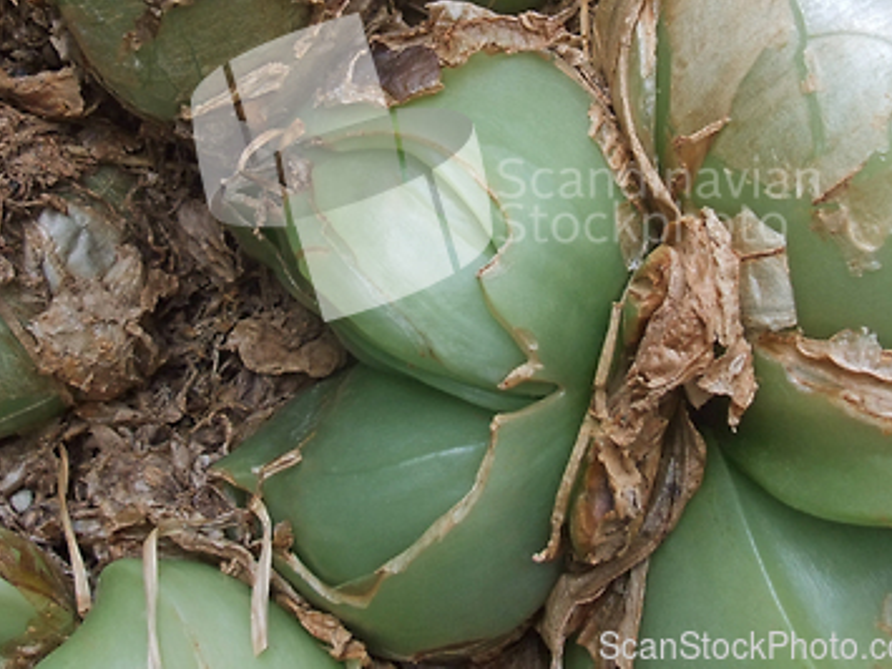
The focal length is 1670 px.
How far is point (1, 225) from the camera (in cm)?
32.5
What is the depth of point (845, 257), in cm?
28.9
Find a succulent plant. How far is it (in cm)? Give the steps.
Position in the image: (430, 202)
Endpoints: (214, 76), (606, 308)
Apparent span = √((606 - 214)² + (308 - 76)²) = 456 px
Real span ≈ 8.1 cm
Distance from the camera = focal length × real span / apparent span = 1670 × 8.1 / 456 = 29.7 cm
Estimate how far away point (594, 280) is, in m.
0.298
